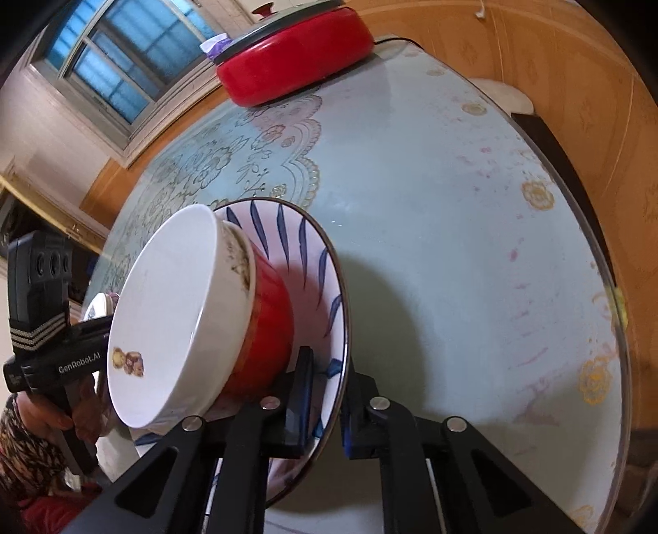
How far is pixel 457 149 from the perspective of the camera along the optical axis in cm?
16.3

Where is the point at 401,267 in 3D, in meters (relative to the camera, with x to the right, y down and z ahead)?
(0.047, -0.011, 0.146)

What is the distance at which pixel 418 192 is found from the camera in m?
0.16

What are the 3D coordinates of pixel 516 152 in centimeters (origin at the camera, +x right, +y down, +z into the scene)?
(15.7, -10.9, 13.8)

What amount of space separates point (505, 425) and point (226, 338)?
134mm

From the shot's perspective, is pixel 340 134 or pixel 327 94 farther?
pixel 327 94

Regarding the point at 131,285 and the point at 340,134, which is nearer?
the point at 131,285

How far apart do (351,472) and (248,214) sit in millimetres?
160

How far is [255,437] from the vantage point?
60 millimetres

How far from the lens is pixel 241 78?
0.32 m

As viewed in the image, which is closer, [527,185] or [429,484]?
[429,484]

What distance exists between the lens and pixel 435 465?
0.197 ft

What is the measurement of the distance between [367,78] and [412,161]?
9.37 inches

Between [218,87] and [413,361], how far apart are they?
60.69 inches

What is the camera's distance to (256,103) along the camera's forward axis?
36.6 cm

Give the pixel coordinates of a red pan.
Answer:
(296, 66)

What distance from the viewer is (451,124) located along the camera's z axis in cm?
17.7

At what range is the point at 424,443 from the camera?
6.1 cm
